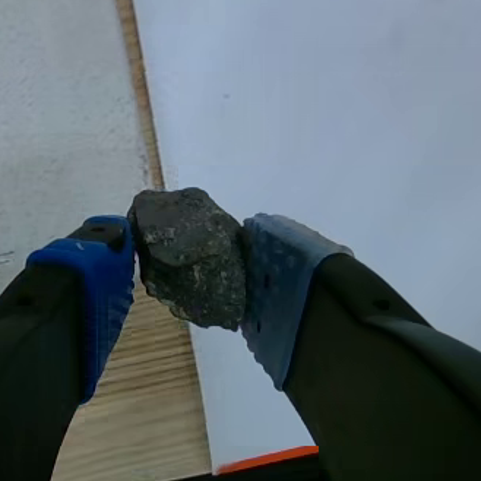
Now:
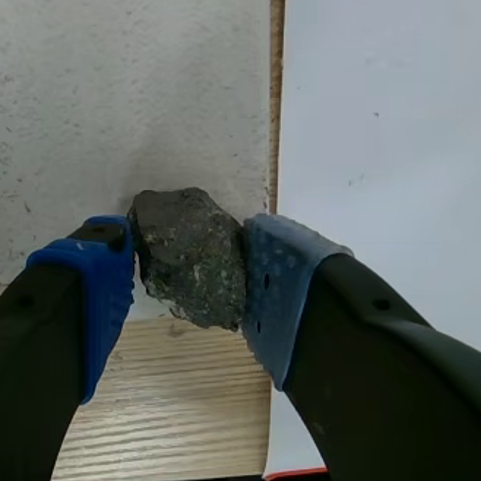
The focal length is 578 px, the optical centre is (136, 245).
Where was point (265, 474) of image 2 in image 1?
[213, 470]
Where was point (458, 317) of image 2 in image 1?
hidden
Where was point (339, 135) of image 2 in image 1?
[204, 120]
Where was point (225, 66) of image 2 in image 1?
[91, 61]
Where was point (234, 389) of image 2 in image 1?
[164, 375]
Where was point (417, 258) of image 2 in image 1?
hidden
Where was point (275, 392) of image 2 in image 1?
[204, 373]
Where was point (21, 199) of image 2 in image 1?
out of view
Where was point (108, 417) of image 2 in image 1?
hidden
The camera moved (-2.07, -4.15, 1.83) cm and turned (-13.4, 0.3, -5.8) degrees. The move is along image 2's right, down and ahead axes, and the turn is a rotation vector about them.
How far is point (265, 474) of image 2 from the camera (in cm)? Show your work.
Same point in image 1: (213, 470)
Lens distortion: small
Corrected for the turn = (213, 470) rotated by (13.4, -0.3, 5.8) degrees = (190, 331)
Disparity in y = 331 - 474 = -143 px
Pixels from centre = 331 - 245 = 86 px
Depth = (focal length * move down - pixels from centre * move ahead) / disparity = (578 * (-4.15) - 86 * 1.83) / (-143) = (-2398.7 - 157.38) / (-143) = -2556.08 / (-143) = 17.9 cm
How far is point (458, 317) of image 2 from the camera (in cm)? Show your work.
Same point in image 1: hidden, so can't triangulate
Depth: about 14.7 cm
